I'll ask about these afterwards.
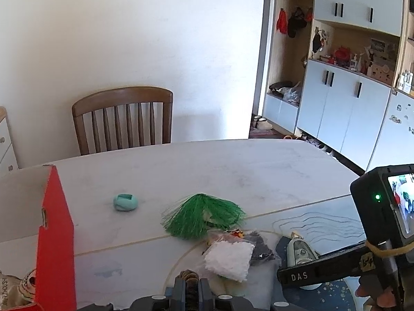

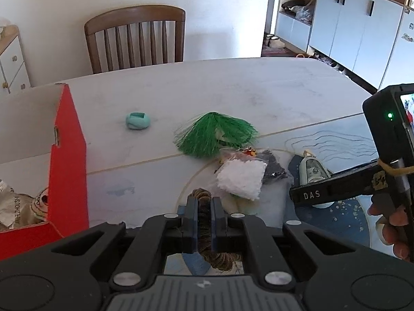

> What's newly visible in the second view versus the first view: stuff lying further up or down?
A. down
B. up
A. down
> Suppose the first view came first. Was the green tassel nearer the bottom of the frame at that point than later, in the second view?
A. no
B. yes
B. yes
